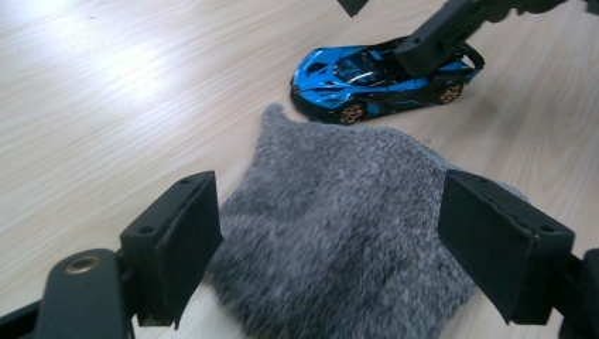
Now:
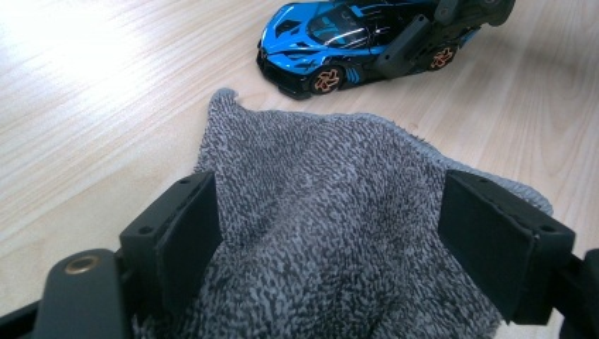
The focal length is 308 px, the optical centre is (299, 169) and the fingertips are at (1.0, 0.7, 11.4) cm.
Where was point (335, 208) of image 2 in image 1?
[361, 191]
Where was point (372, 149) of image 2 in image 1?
[391, 152]
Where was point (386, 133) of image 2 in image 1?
[402, 142]
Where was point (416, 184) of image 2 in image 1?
[424, 182]
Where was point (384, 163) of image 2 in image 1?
[400, 163]
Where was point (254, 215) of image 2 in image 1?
[298, 199]
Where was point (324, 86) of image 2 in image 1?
[349, 119]
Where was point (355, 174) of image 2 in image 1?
[377, 169]
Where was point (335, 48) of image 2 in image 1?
[358, 86]
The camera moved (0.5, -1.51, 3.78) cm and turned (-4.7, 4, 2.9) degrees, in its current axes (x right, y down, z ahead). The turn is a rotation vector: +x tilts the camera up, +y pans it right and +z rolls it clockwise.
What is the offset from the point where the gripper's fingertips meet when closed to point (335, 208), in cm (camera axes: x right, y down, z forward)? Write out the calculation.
In image 1: (361, 191)
Lens distortion: small
With the camera's turn undone = (361, 191) rotated by (4.7, -4, -2.9) degrees = (339, 163)
Shift in y = 163 - 208 = -45 px
Pixels from centre = 163 - 169 = -6 px
Depth = (focal length · move down - pixels from centre · move ahead) / shift = (308 · (-1.51) - (-6) · 3.78) / (-45) = (-465.08 - (-22.68)) / (-45) = -442.4 / (-45) = 9.8 cm
Right of the camera = (x - centre x) · depth / focal length = (335 - 299) · 9.8 / 308 = 1.1 cm
Down from the camera = (y - centre y) · depth / focal length = (208 - 169) · 9.8 / 308 = 1.2 cm
From the fingertips = (right, down, depth) - fingertips = (1.1, 1.2, 9.8) - (1.0, 0.7, 11.4) = (0.1, 0.5, -1.6) cm
Between the fingers? yes
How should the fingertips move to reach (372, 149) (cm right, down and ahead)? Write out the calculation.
In image 1: (391, 152)
Lens distortion: small
With the camera's turn undone = (391, 152) rotated by (4.7, -4, -2.9) degrees = (367, 123)
Shift in y = 123 - 149 = -26 px
Pixels from centre = 123 - 169 = -46 px
Depth = (focal length · move down - pixels from centre · move ahead) / shift = (308 · (-1.51) - (-46) · 3.78) / (-26) = (-465.08 - (-173.88)) / (-26) = -291.2 / (-26) = 11.2 cm
Right of the camera = (x - centre x) · depth / focal length = (372 - 299) · 11.2 / 308 = 2.7 cm
Down from the camera = (y - centre y) · depth / focal length = (149 - 169) · 11.2 / 308 = -0.7 cm
From the fingertips = (right, down, depth) - fingertips = (2.7, -0.7, 11.2) - (1.0, 0.7, 11.4) = (1.7, -1.4, -0.2) cm
Between the fingers? maybe
